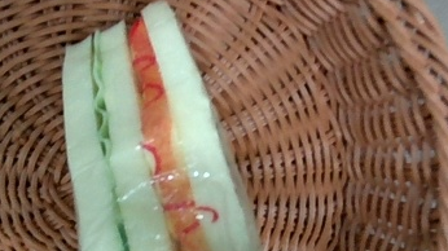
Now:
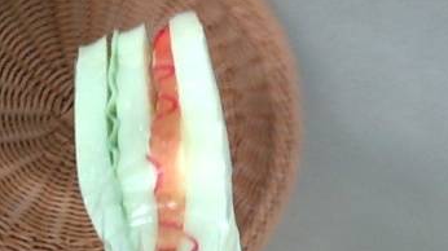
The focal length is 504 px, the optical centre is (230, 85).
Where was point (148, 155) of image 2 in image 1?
moved
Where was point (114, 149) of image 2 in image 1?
moved
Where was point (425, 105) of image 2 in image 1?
out of view
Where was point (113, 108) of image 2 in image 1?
moved
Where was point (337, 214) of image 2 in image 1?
out of view
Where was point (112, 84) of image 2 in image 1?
moved
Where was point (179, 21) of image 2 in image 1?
moved
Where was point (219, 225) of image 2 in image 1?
moved
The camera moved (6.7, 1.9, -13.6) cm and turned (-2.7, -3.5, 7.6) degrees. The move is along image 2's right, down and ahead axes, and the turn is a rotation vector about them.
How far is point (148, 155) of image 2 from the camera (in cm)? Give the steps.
In image 1: it moved, so can't triangulate
Depth by eye ≈ 14.5 cm
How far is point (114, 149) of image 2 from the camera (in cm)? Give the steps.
In image 1: it moved, so can't triangulate
Depth by eye ≈ 14.7 cm
